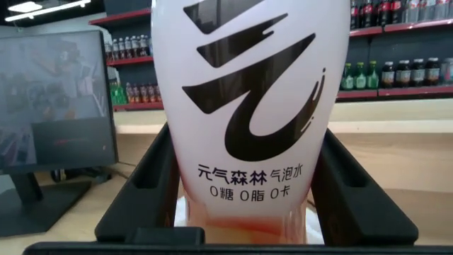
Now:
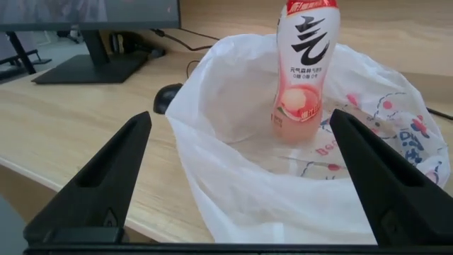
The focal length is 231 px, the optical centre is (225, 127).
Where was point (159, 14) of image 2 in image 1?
[94, 151]
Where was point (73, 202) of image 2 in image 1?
on the gripper
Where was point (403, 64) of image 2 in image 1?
hidden
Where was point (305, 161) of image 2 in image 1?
out of view
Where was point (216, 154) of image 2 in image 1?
out of view
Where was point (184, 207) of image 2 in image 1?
out of view
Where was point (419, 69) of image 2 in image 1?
hidden
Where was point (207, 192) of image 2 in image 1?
out of view
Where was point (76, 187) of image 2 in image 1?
on the gripper
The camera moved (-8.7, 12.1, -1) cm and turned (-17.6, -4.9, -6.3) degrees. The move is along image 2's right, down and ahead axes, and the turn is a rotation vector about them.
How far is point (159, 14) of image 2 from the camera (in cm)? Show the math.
Same point in image 1: (94, 151)
Lens distortion: small
Corrected for the turn = (94, 151) rotated by (17.6, 4.9, 6.3) degrees = (118, 67)
Disparity in y = 67 − 14 = 53 px
Pixels from centre = 67 − 127 = -60 px
Depth = (focal length × move down − pixels from centre × move ahead) / disparity = (231 × 12.1 − (-60) × (-1)) / 53 = (2795.1 − 60) / 53 = 2735.1 / 53 = 51.6 cm
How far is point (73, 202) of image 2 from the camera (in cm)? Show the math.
Same point in image 1: it moves with the camera, so can't triangulate
Depth by eye ≈ 6.8 cm
